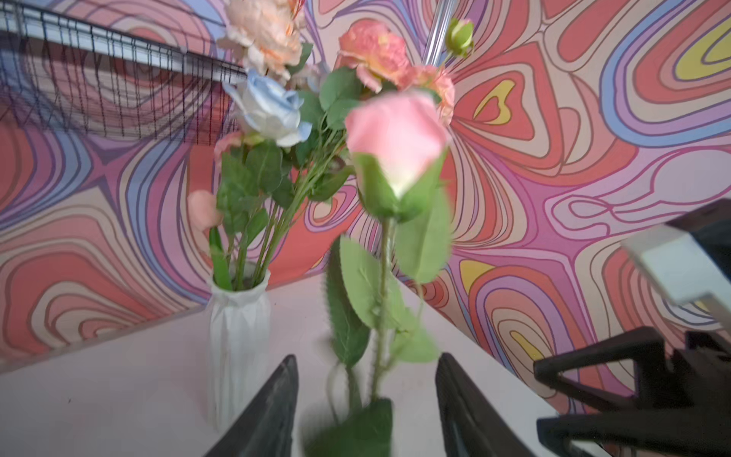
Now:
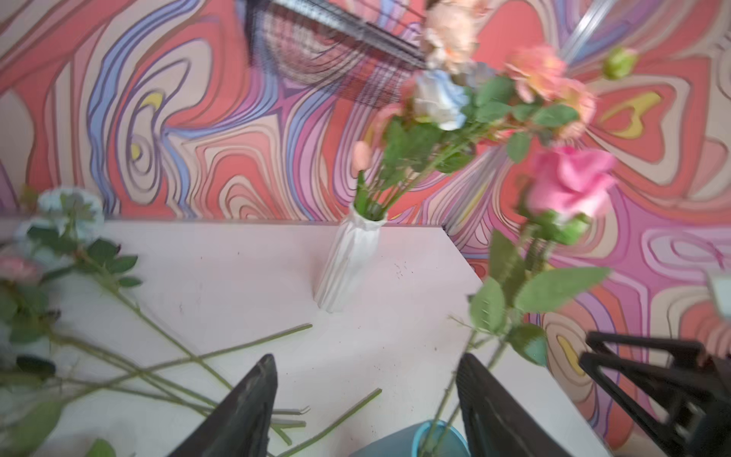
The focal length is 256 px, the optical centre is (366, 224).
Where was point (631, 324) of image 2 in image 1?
[567, 297]
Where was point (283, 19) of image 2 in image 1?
[65, 62]
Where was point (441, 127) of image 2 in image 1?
[280, 144]
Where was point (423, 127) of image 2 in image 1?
[261, 150]
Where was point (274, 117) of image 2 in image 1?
[96, 190]
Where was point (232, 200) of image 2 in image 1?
[58, 320]
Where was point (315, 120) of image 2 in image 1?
[166, 180]
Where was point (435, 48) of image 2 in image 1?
[246, 48]
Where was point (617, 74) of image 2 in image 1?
[461, 47]
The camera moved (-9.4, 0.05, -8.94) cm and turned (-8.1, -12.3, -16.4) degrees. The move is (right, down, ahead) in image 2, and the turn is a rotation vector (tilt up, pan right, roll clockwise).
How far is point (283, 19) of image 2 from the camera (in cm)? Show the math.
Same point in image 1: (65, 62)
Lens distortion: small, but non-square pixels can throw off triangulation
Depth ~ 44.5 cm
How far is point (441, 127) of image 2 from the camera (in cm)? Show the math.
Same point in image 1: (280, 144)
Lens distortion: small
Corrected for the turn = (280, 144) rotated by (8.1, 12.3, 16.4) degrees = (365, 92)
Shift in x = 365 - 441 = -76 px
Pixels from centre = 365 - 366 = -1 px
Depth = (focal length * move right - pixels from centre * move ahead) / shift = (256 * (-9.4) - (-1) * (-8.94)) / (-76) = (-2406.4 - 8.94) / (-76) = -2415.34 / (-76) = 31.8 cm
